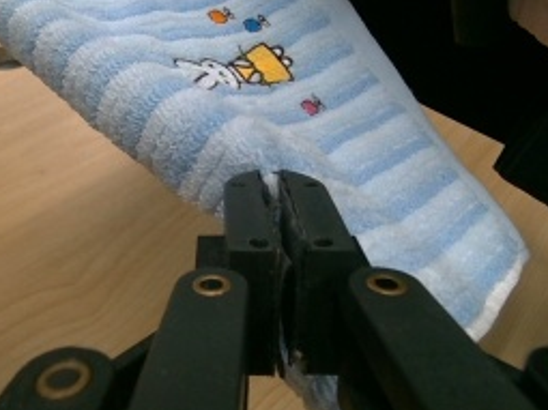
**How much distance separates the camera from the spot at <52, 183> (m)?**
About 0.317 metres.

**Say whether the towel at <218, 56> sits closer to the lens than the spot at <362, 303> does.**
no

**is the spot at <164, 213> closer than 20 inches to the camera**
yes

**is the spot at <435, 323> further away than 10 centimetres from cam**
no

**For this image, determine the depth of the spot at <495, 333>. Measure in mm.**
Somewhere near 292 millimetres.

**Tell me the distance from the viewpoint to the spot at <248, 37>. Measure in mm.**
195 millimetres or so.

